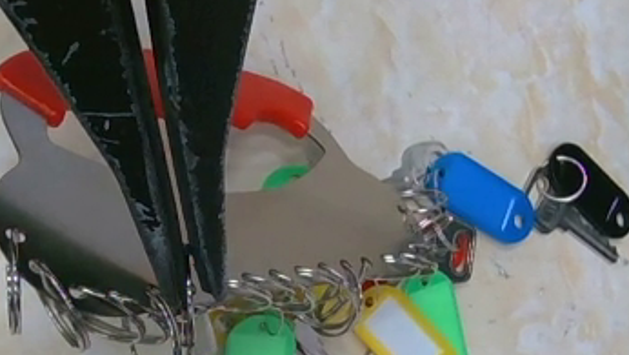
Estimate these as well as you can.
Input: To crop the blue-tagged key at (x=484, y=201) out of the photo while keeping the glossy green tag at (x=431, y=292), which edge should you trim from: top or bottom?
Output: top
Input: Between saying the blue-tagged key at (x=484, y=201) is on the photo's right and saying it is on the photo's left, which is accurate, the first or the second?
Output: the first
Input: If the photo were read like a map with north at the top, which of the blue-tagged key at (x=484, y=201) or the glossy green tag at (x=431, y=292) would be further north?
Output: the blue-tagged key
